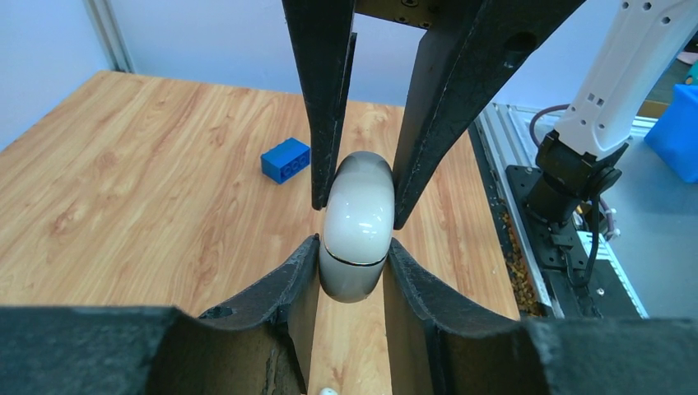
**Question:** need width of the white charging case @ column 355, row 231
Give it in cm. Just the number.
**Answer:** 2.2

**Question:** What's the physical length of the white charging case @ column 355, row 231? Give it in cm. Just the number.
**Answer:** 5.3

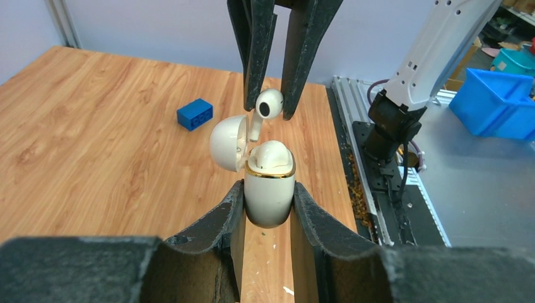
**Question:** need width of the blue brick @ column 195, row 113
Give it in cm. Just the number.
**Answer:** 5.2

**Question:** What's the physical length of the blue brick @ column 195, row 113? Give it in cm. Just the number.
**Answer:** 7.5

